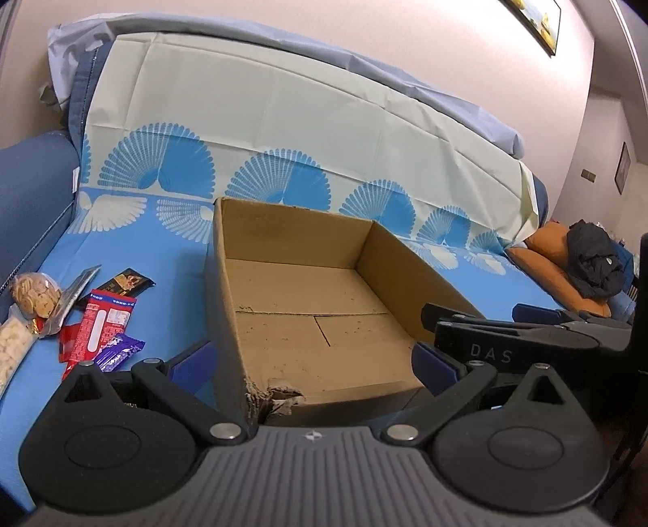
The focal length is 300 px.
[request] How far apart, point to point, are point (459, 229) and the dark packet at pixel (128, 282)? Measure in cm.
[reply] Roughly 101.1 cm
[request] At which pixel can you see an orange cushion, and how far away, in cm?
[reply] (555, 260), 100.0 cm
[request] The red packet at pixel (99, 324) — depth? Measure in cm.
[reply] Roughly 27.3 cm
